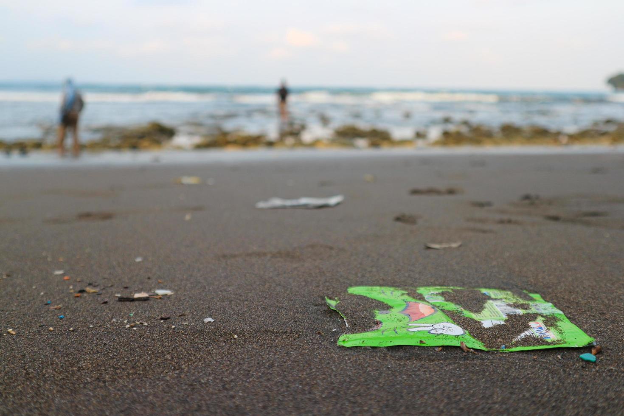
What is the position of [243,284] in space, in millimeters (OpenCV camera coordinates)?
(-332, 367, 2260)

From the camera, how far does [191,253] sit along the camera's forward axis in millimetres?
2768

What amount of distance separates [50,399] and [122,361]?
25cm

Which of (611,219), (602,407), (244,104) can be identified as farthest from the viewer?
(244,104)

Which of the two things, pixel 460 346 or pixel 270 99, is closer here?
pixel 460 346

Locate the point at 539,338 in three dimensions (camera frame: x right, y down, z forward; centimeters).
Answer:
(82, 47, 169)

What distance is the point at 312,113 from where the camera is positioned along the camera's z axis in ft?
63.6

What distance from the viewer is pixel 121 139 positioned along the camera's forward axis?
1013cm

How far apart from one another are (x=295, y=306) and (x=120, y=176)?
4507mm

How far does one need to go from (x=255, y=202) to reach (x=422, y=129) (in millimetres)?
10260

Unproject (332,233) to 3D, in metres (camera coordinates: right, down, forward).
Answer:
(0.14, 0.17, 3.19)

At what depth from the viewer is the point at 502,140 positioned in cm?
1070

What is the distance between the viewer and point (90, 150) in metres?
8.96

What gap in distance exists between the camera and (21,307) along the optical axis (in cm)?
202

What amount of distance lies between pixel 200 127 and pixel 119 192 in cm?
877

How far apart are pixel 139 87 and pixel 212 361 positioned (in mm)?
61871

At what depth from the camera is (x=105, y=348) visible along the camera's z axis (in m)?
1.67

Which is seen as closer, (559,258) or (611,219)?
(559,258)

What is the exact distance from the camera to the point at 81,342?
1.72 metres

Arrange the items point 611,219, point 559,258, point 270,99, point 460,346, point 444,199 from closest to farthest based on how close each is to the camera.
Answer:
point 460,346, point 559,258, point 611,219, point 444,199, point 270,99

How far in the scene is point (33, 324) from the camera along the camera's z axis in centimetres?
187

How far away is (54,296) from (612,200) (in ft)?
14.0

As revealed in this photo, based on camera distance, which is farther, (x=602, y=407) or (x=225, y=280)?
(x=225, y=280)
